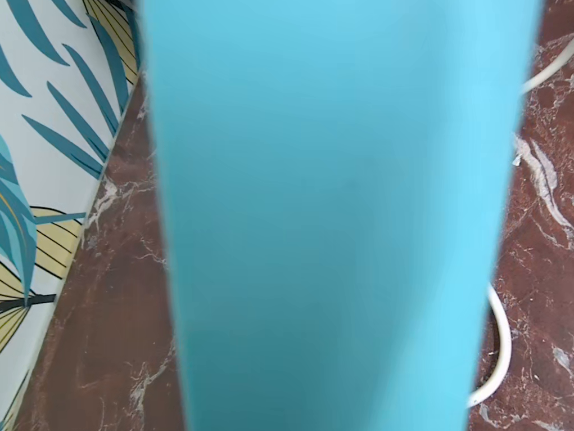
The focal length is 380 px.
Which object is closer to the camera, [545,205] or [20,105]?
[545,205]

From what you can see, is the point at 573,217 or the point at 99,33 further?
the point at 99,33

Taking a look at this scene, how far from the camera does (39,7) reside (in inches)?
20.82

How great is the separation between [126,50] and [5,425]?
513 mm

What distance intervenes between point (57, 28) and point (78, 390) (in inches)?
17.14

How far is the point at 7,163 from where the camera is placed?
0.488 metres

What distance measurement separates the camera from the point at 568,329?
247mm

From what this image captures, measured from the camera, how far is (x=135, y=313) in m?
0.426

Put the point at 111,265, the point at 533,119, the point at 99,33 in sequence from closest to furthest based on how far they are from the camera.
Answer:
the point at 533,119
the point at 111,265
the point at 99,33

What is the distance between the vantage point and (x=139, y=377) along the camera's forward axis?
39.0 cm

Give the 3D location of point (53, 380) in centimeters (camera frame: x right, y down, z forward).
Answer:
(-26.1, 17.6, 43.9)

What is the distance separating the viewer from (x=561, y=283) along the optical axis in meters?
0.260

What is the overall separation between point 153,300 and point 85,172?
0.249 m

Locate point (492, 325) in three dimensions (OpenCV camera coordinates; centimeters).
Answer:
(15.6, 7.8, 26.8)

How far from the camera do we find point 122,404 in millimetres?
385

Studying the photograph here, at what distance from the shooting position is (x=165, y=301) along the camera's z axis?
1.358 ft

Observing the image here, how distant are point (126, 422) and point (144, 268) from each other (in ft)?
0.495
